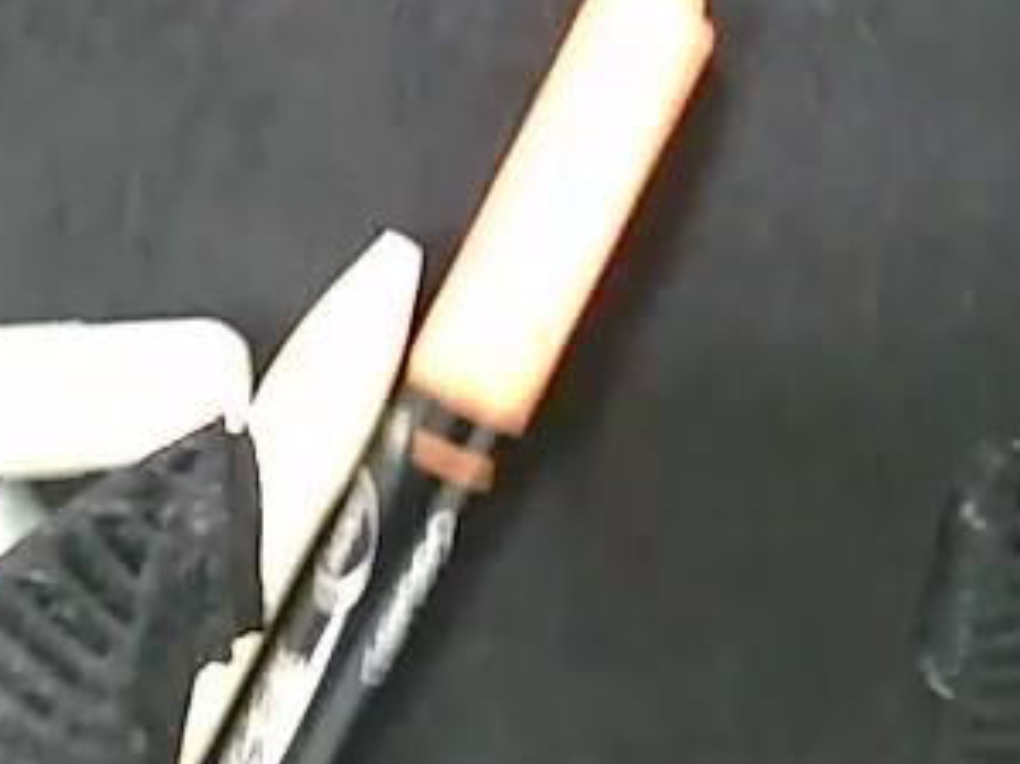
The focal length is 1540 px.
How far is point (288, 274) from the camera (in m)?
0.156
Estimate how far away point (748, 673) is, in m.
0.154
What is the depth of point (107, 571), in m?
0.112
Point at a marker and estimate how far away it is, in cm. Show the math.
Location: (608, 104)
Endpoints: (340, 513), (441, 563)
Size in the image = √((441 − 340)² + (563 − 513)²) = 113 px
Real size ≈ 1.1 cm
Distance from the camera = focal length × real size / size in the image = 1540 × 1.1 / 113 = 15.0 cm
